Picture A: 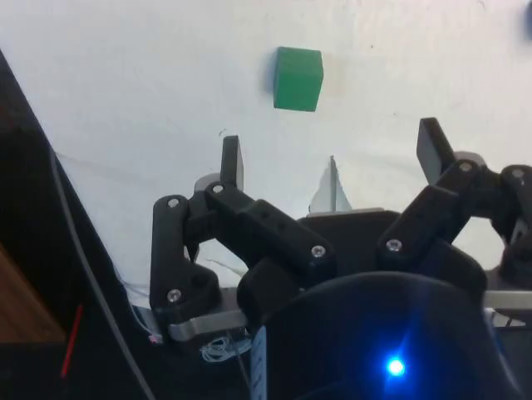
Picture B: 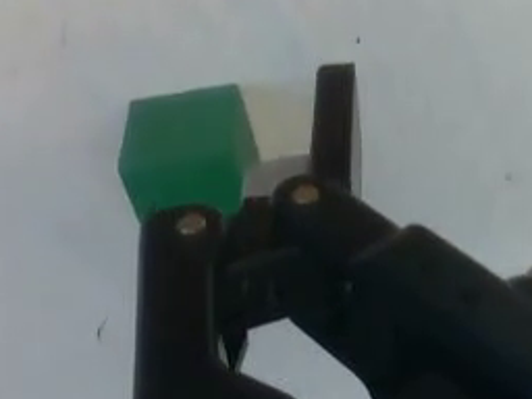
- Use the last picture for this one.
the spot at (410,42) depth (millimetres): 547
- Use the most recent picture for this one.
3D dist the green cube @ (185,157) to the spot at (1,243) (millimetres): 140
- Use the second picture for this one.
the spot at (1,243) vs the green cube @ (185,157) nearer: green cube @ (185,157)
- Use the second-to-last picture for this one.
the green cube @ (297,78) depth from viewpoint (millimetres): 549
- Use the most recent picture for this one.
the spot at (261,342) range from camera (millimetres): 667
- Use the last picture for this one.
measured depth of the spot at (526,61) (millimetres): 550
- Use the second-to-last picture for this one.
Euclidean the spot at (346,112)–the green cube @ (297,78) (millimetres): 118
